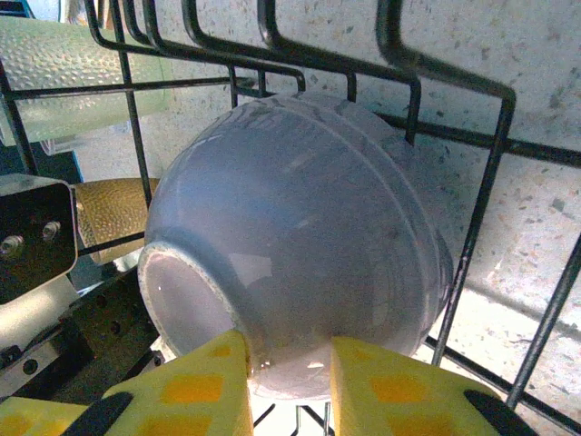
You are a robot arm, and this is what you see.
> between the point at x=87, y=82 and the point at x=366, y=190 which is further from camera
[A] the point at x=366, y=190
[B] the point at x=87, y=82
B
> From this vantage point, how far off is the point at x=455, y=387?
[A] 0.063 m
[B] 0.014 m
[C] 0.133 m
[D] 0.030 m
A
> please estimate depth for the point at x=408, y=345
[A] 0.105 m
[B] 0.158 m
A
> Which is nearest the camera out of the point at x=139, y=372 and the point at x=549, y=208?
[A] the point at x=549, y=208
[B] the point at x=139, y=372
A
